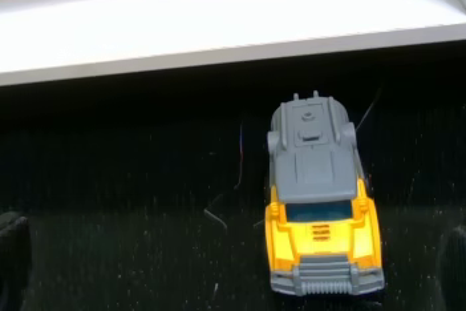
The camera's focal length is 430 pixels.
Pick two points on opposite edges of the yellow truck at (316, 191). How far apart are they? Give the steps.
Physical size ≈ 11.0 cm
Edges: (305, 98), (329, 292)
Size in the image = √((329 - 305)² + (292 - 98)²) = 195 px
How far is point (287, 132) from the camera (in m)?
0.25
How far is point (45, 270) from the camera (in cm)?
29.0
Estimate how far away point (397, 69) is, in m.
0.39
